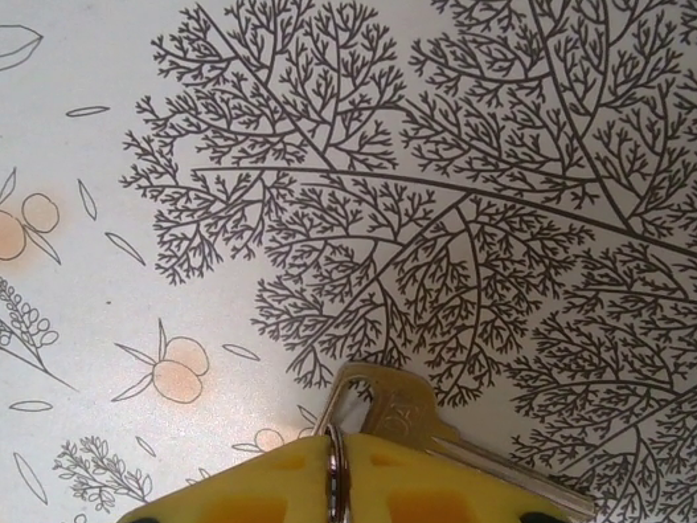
(1) What's the depth of pixel [105, 44] in this frame? Tell me briefly.
Solution: I'd estimate 9.3 centimetres.
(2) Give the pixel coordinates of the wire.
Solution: This photo doesn't show any wire.
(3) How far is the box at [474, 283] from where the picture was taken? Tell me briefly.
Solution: I don't see the box anywhere in the frame.
(4) Calculate the distance from pixel [630, 449] to the silvery key at [427, 424]. Tell me briefly.
Solution: ~3.6 centimetres
